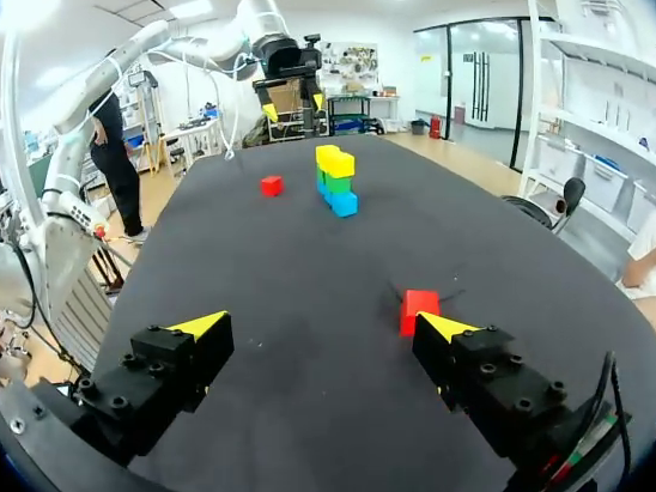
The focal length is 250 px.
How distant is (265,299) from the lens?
0.256m

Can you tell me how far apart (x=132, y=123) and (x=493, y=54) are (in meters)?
5.950

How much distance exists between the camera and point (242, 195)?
0.481m

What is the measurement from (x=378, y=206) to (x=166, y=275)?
0.343 m

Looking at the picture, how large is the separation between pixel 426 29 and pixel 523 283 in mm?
5440

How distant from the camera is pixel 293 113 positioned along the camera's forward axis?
3623 millimetres

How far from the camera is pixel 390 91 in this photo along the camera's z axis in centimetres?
428.3

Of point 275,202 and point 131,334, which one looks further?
point 275,202

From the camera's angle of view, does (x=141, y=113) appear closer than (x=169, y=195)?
No

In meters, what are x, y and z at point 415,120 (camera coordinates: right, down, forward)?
(1.758, -2.485, 4.383)

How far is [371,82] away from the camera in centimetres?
412.5

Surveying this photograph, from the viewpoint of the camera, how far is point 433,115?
427.0 cm

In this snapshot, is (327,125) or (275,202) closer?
(275,202)

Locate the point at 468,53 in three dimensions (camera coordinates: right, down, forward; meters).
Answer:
(2.281, -3.064, 2.709)

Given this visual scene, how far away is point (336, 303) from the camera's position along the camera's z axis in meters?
0.249

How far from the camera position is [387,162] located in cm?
61.1

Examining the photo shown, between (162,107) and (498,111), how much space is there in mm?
5530
